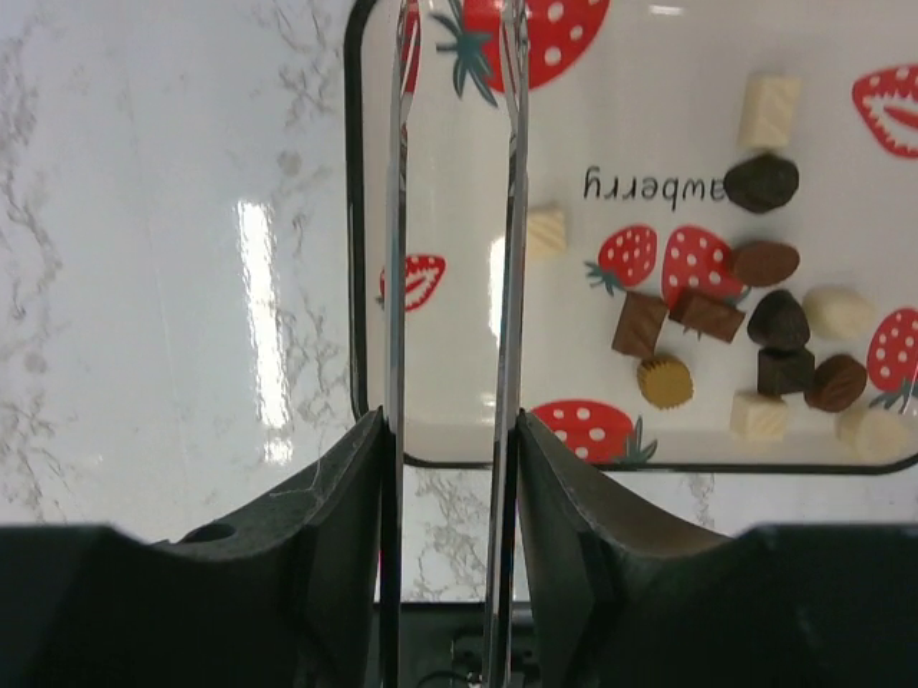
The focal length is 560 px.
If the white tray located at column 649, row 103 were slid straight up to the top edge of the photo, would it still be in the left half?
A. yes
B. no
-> B.
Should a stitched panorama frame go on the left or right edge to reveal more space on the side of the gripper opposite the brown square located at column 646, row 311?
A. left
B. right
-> A.
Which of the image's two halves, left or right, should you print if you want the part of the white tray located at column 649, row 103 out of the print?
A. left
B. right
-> A.
